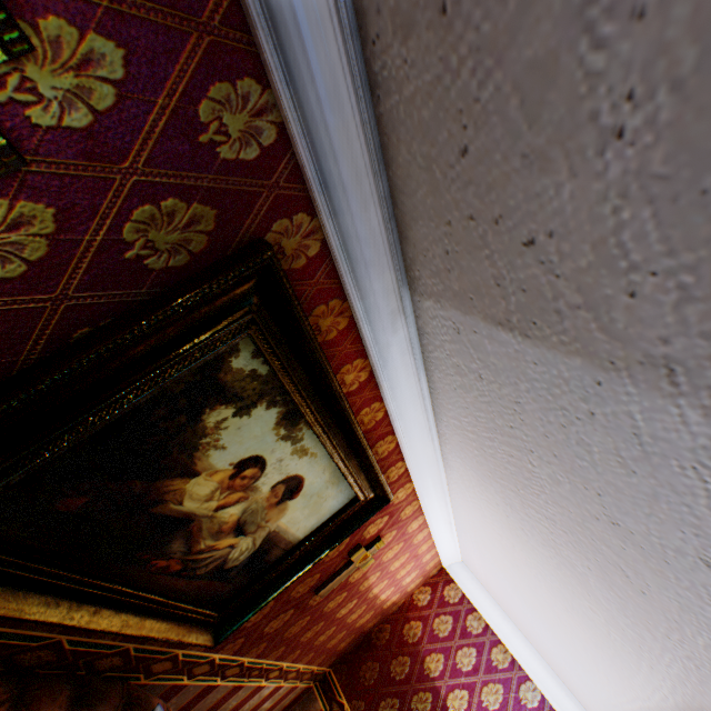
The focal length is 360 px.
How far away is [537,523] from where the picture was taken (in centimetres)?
171

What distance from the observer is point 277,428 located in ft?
5.08

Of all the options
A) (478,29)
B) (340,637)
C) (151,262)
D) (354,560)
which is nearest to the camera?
(478,29)

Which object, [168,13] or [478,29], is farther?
[168,13]

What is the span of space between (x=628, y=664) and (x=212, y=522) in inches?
85.8

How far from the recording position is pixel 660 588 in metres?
1.16

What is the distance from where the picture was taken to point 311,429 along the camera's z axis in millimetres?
1654

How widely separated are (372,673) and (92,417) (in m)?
4.63

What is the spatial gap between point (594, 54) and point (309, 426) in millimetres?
1448

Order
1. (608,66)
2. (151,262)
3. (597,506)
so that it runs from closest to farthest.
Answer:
(608,66) < (151,262) < (597,506)

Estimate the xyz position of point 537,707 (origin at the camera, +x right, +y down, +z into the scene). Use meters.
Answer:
(1.80, 3.49, 3.53)

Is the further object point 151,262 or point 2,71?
point 151,262

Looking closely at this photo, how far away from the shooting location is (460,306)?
1175 mm

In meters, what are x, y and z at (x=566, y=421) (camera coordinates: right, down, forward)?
(0.63, 0.20, 1.06)

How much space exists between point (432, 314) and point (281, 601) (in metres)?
2.37

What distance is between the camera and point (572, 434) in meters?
1.07

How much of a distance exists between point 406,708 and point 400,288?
4667 mm

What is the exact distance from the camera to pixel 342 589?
3.05 meters

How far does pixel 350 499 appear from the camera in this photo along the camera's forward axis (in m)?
2.24

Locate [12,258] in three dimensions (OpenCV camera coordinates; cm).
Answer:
(-79, -22, 82)

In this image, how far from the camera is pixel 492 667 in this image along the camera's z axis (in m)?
3.80

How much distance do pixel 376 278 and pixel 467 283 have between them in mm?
396

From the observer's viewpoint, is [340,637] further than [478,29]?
Yes
